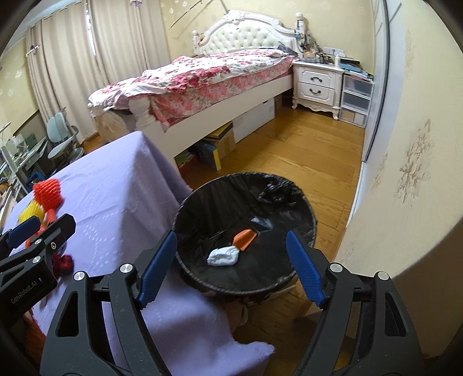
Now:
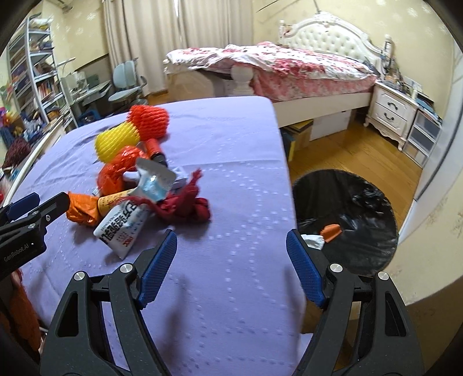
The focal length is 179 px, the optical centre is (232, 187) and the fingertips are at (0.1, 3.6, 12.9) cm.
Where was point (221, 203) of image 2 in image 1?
[79, 255]
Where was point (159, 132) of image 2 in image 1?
[55, 201]
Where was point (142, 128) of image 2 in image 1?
[43, 202]
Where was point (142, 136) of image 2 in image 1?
[45, 208]
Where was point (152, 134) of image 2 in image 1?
[51, 204]
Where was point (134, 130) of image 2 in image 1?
[39, 205]
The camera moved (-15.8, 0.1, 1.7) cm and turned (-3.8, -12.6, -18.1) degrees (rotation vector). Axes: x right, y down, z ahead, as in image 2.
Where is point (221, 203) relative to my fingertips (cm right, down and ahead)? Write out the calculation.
In image 1: (79, 255)
Lens distortion: too large to triangulate
Depth ~ 17.3 cm
Right of the camera = (x - centre x) * depth / focal length = (221 - 232) * 17.3 / 179 = -1.1 cm
Down from the camera = (y - centre y) * depth / focal length = (203 - 187) * 17.3 / 179 = 1.5 cm
From the fingertips = (right, down, depth) - fingertips = (-1.1, 1.5, 17.3) - (0.1, 3.6, 12.9) = (-1.2, -2.1, 4.4) cm
Between the fingers? no
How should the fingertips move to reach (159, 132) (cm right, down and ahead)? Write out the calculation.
In image 1: (55, 201)
Lens distortion: too large to triangulate
Depth ~ 26.4 cm
Right of the camera ~ -11.9 cm
Down from the camera ~ -8.9 cm
From the fingertips = (right, down, depth) - fingertips = (-11.9, -8.9, 26.4) - (0.1, 3.6, 12.9) = (-12.0, -12.5, 13.5) cm
Between the fingers? no
